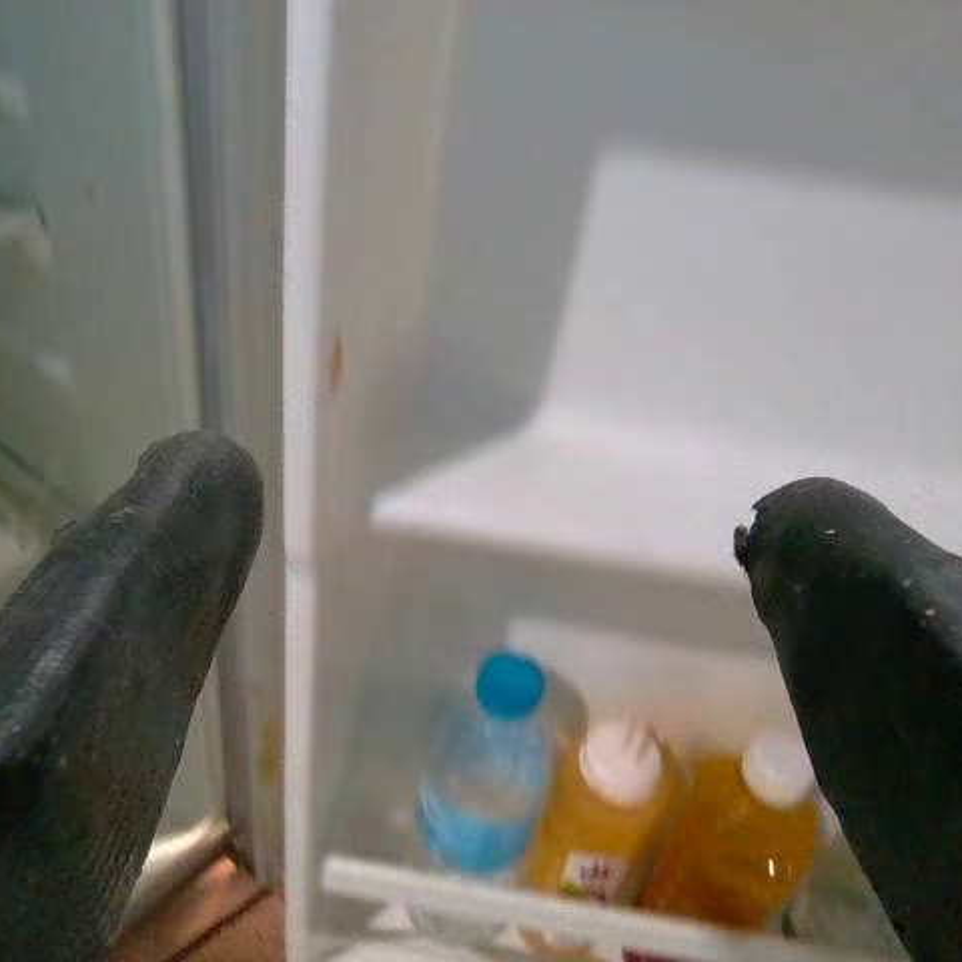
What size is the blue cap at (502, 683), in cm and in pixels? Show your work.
Physical size ~ 2.8 cm
Edges: (477, 677), (541, 693)
Size in pixels = sqrt((541 - 477)**2 + (693 - 677)**2) = 66 px
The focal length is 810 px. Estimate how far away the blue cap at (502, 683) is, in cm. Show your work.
Depth = focal length * physical size / size in pixels = 810 * 2.8 / 66 = 34.4 cm
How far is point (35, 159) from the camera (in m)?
0.334
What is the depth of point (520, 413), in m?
0.296
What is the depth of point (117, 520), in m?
0.074
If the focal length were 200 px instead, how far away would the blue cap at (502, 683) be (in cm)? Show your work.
Depth = focal length * physical size / size in pixels = 200 * 2.8 / 66 = 8.5 cm
